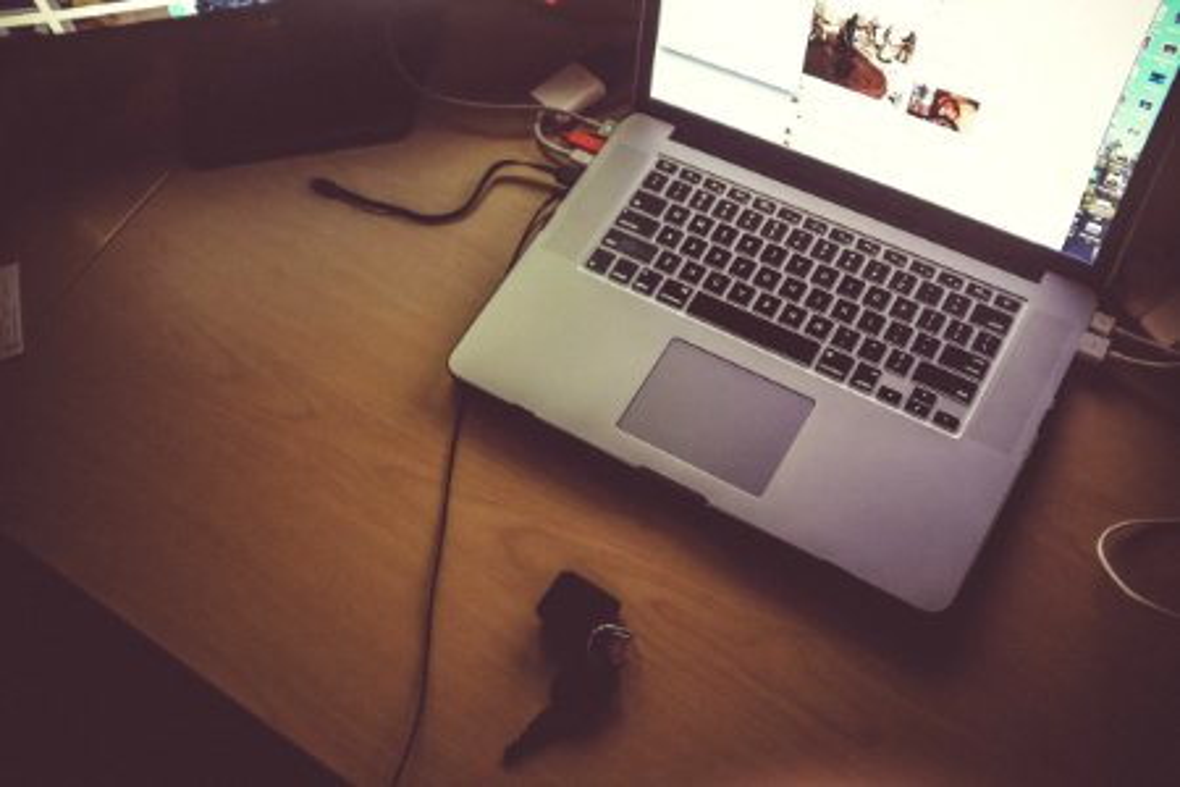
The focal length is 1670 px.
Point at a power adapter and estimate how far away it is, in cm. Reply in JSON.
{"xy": [570, 90], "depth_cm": 124.6}
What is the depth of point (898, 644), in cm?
101.1
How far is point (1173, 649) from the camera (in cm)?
101.3
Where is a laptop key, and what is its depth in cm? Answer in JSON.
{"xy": [753, 329], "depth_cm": 108.4}
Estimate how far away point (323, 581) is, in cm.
103.5
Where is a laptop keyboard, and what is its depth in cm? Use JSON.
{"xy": [811, 289], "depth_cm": 109.4}
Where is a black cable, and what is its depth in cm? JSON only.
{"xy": [431, 216], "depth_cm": 119.2}
